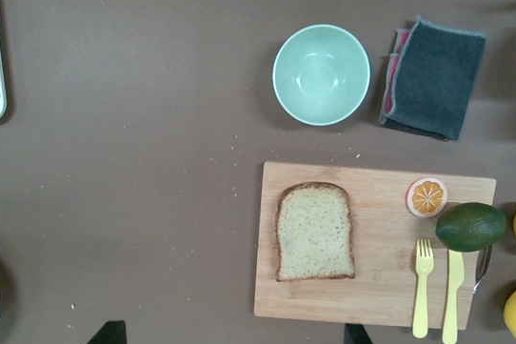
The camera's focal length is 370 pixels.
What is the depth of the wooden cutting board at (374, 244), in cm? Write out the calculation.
Actual size ≈ 23.6 cm
Edges: (369, 323), (379, 170)
Size in pixels = sqrt((379 - 369)^2 + (323 - 170)^2) = 153 px
Distance = focal length * actual size / size in pixels = 370 * 23.6 / 153 = 57.1 cm
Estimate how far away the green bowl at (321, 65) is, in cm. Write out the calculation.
Actual size ≈ 11.9 cm
Edges: (321, 25), (321, 125)
Size in pixels = 125 - 25 = 100 px
Distance = focal length * actual size / size in pixels = 370 * 11.9 / 100 = 44.0 cm
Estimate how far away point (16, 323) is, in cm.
59.7
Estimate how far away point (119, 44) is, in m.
0.50
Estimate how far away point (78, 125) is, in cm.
52.6
